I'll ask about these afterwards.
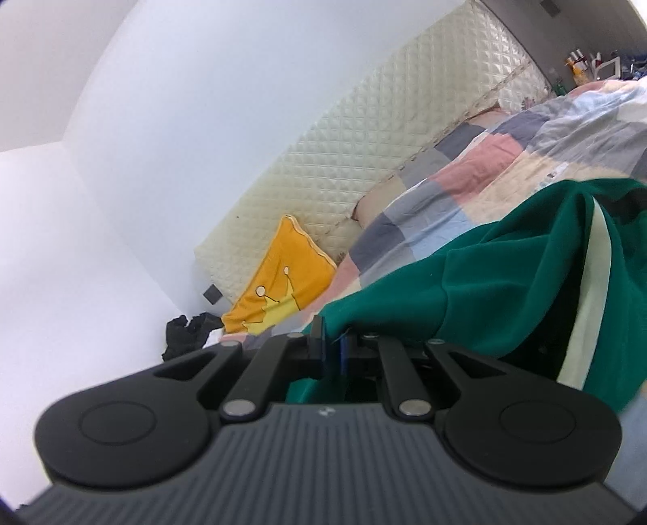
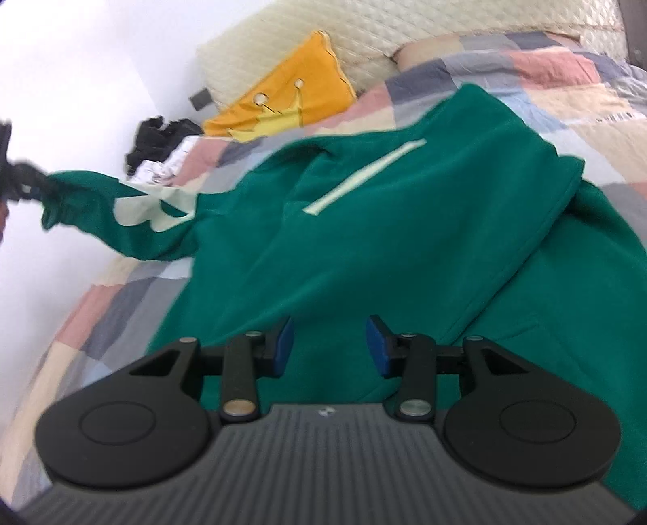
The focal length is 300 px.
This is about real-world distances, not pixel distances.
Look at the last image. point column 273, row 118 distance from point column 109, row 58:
1132 mm
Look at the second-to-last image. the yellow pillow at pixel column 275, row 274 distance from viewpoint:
1185 mm
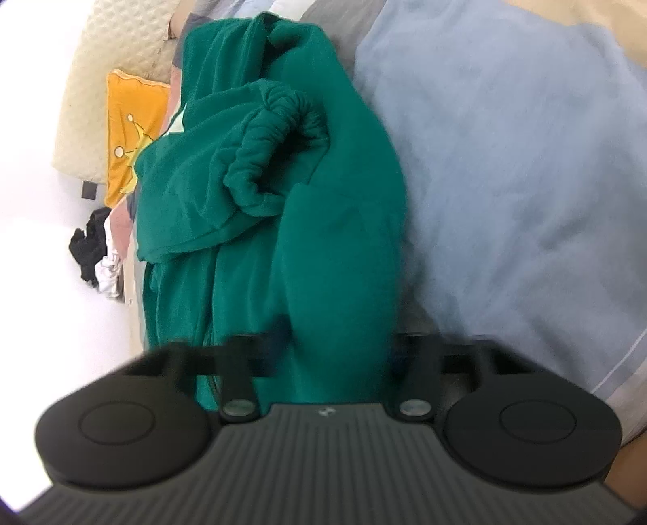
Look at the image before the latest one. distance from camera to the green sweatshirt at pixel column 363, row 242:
228 mm
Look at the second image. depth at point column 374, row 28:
817 mm
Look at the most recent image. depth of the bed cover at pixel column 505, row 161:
109 mm
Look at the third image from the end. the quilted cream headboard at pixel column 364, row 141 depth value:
1086 mm
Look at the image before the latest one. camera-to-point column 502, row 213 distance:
203 mm
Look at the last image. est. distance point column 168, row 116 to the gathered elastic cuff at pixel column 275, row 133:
732 mm
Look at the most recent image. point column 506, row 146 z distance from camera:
109 mm
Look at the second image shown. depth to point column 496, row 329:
156 mm
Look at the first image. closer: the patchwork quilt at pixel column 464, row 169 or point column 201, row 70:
the patchwork quilt at pixel column 464, row 169
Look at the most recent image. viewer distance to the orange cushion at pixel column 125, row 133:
864 mm
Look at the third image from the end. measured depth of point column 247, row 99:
1190 mm
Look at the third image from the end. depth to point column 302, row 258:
1131 mm
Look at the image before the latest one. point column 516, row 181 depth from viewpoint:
209 mm
